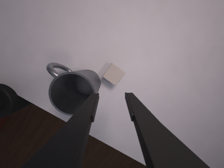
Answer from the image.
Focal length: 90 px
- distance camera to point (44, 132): 1091 mm
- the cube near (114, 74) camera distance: 210 mm
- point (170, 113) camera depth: 278 mm
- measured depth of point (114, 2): 217 mm
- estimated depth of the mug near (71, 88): 217 mm
